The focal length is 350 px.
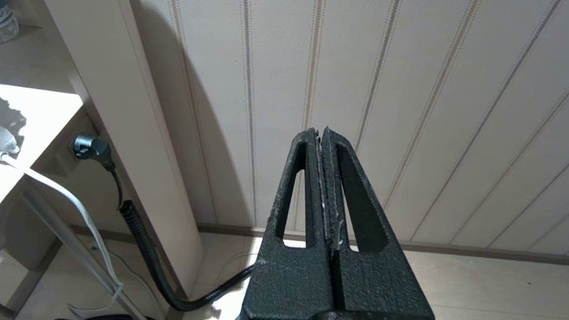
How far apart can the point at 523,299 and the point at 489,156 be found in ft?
2.723

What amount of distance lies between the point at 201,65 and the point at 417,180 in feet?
2.292

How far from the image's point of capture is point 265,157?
3.318 feet

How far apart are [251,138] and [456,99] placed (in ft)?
1.706

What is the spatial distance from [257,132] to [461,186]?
64.3cm

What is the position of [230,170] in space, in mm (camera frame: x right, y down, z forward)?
(-163, 31, 1063)

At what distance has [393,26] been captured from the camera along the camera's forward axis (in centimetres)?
69.4

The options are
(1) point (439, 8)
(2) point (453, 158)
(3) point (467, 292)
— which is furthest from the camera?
(3) point (467, 292)

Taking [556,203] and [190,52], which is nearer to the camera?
[190,52]

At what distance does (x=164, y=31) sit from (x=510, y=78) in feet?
2.481

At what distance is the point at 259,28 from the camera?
0.714 meters

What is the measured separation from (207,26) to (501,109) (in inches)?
27.86

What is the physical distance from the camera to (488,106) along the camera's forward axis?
831mm

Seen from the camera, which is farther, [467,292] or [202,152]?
[467,292]

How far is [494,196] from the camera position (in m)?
1.091

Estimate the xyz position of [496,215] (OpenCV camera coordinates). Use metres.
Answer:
(0.704, 0.186, 1.158)

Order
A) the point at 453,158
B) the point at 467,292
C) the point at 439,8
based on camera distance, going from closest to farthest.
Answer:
the point at 439,8 < the point at 453,158 < the point at 467,292

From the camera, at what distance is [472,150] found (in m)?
0.946

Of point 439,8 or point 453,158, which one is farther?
point 453,158

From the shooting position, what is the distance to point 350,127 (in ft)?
2.971

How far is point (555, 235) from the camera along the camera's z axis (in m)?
1.225

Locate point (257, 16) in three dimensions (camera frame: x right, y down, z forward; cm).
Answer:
(-5.5, -28.5, 69.4)

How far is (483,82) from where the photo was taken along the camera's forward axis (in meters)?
0.781
